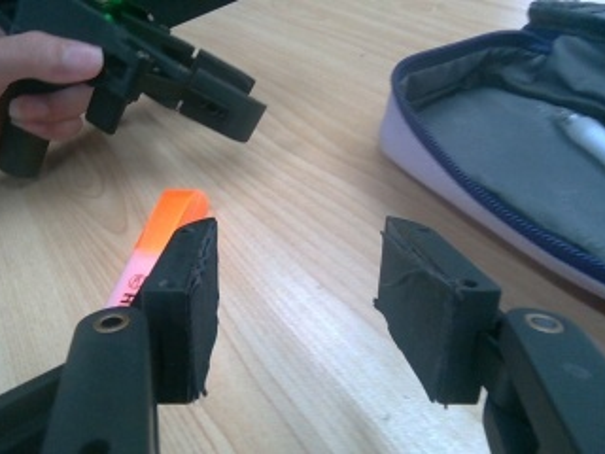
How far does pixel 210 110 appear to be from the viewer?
20.3cm

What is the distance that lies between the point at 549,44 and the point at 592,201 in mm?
107

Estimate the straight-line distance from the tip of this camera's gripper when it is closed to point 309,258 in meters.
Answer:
0.07

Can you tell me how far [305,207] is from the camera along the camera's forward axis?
0.672 ft

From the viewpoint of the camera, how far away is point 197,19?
38.9 centimetres

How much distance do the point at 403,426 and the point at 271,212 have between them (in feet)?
0.36

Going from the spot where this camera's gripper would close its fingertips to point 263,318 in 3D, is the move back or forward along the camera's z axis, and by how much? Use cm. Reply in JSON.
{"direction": "forward", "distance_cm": 5.2}

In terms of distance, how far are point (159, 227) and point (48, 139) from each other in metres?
0.10

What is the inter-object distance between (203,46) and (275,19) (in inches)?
2.81

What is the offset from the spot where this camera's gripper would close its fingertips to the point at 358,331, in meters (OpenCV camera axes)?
(0.022, 0.033, 0.045)

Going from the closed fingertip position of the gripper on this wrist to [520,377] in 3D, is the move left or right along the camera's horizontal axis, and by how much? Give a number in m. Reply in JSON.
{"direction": "right", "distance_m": 0.033}

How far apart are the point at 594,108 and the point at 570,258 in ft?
0.41

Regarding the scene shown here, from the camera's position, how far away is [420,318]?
0.273 feet

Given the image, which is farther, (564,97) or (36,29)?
(564,97)

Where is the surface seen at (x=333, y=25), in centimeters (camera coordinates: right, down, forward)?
(2.5, -16.8, 34.6)

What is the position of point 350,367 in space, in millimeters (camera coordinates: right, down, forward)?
(17, 50, 149)

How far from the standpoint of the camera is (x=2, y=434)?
53mm

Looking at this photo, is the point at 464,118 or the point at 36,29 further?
the point at 464,118

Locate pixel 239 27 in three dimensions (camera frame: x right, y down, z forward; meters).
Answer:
(-0.057, -0.178, 0.362)

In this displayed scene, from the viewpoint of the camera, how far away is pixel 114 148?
254mm

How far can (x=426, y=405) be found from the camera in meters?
0.14

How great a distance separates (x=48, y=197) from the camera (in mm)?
227

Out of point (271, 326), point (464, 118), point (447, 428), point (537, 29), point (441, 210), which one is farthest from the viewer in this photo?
point (537, 29)

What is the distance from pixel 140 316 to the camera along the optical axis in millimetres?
66

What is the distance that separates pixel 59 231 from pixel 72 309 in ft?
0.18

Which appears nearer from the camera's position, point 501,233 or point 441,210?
point 501,233

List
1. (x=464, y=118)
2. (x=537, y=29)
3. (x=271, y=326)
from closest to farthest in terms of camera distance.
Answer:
(x=271, y=326) → (x=464, y=118) → (x=537, y=29)
